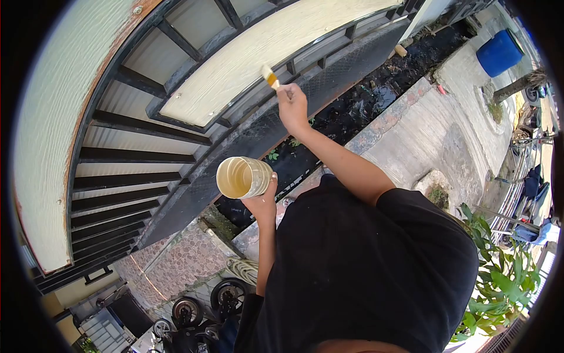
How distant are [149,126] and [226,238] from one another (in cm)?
143.8

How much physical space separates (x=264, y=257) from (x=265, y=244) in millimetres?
36

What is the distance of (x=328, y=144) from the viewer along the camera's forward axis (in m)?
0.405

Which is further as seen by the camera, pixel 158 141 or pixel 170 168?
pixel 170 168

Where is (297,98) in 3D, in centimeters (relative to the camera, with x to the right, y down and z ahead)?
(2.0, -18.8, 40.4)

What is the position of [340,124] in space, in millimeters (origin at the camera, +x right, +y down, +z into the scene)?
(501, -519, 1688)

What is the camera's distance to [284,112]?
0.400m

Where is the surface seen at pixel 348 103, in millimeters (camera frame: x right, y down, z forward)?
(592, -742, 1646)

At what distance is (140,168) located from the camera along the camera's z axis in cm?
43.5

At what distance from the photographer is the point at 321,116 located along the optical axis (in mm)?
1640

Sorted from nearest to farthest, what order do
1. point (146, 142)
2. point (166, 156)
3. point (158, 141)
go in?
point (146, 142)
point (158, 141)
point (166, 156)

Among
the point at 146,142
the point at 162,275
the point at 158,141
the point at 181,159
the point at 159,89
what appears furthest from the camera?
the point at 162,275

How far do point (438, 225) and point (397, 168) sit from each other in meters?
1.395

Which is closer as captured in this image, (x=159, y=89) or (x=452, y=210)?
(x=159, y=89)

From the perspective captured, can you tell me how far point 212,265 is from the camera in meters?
1.594

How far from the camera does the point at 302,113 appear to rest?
40.8 cm

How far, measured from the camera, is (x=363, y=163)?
386 millimetres

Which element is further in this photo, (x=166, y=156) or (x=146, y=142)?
(x=166, y=156)

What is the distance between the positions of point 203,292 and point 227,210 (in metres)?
1.140

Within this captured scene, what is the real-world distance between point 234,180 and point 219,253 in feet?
4.719

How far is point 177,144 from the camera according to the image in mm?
524

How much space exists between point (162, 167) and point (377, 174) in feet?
2.236

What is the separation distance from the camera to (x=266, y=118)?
30.19 inches
